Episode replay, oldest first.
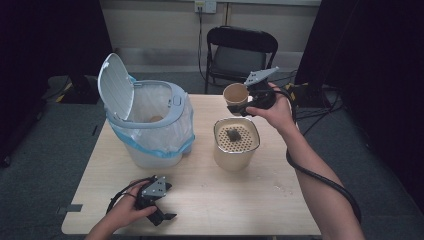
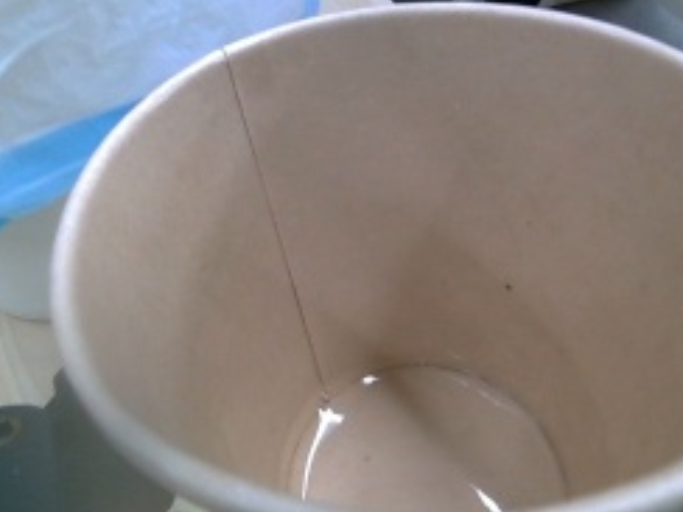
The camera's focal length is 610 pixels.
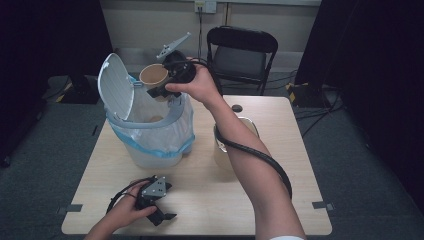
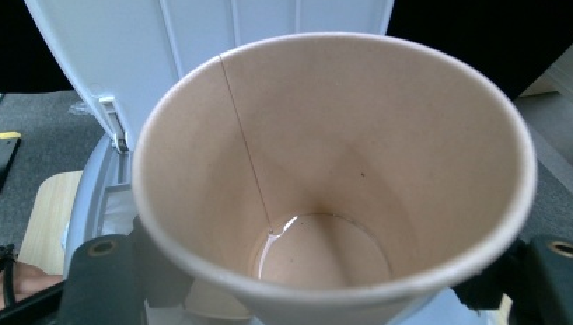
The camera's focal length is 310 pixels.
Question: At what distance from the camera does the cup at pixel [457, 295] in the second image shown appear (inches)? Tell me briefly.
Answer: About 6.2 inches from the camera.

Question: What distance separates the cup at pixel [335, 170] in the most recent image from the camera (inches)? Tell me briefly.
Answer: Somewhere near 6.0 inches.

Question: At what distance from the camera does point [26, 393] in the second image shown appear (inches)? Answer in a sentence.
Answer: That's 12.3 inches.

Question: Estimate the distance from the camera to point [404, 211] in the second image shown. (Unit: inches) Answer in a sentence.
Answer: That's 5.4 inches.

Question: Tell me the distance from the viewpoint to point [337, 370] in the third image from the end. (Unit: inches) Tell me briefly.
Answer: Maybe 6.8 inches.

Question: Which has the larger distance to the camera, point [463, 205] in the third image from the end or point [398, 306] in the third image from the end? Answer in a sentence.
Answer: Point [398, 306] in the third image from the end is further.

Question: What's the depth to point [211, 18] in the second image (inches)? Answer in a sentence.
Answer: The camera is 7.7 inches from point [211, 18] in the second image.

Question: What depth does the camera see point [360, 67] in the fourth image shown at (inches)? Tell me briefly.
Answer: Roughly 3.9 inches.

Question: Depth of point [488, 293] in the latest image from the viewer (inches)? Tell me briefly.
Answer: 2.9 inches from the camera.

